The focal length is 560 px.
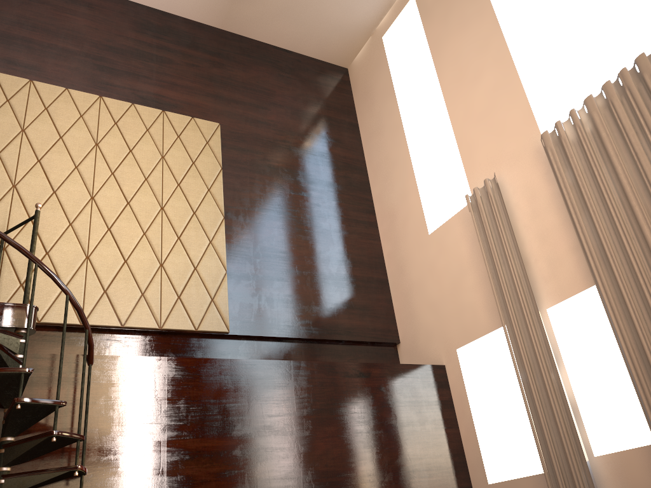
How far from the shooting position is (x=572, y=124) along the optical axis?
419cm

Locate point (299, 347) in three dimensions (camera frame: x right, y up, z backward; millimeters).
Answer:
(-249, -981, -5319)

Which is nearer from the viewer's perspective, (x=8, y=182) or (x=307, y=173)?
(x=8, y=182)

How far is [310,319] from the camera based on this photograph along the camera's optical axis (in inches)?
214

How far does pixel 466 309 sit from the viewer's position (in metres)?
5.04

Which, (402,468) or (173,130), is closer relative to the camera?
(402,468)

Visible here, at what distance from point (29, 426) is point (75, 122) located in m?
2.96

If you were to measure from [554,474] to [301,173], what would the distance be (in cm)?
385

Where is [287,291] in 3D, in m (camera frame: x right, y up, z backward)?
(-0.37, -0.46, -5.47)

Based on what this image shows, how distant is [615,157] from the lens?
3799 millimetres

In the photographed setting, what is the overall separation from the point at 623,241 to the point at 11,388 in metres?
3.88

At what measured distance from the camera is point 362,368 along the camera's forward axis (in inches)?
187

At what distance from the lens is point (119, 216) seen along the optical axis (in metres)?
4.98

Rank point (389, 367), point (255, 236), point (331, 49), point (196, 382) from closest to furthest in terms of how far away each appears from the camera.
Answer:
point (196, 382), point (389, 367), point (255, 236), point (331, 49)

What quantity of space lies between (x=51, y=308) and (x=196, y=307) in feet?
3.75

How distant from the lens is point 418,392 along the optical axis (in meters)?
4.91

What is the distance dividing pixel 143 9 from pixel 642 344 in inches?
232

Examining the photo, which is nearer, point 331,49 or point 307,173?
point 307,173

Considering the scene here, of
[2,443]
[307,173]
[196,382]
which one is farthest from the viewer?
[307,173]

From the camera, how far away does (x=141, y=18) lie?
625 centimetres

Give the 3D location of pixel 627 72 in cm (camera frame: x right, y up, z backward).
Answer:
(204, 116, -381)

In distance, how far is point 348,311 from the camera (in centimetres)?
571

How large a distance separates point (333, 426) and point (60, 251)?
2604 mm
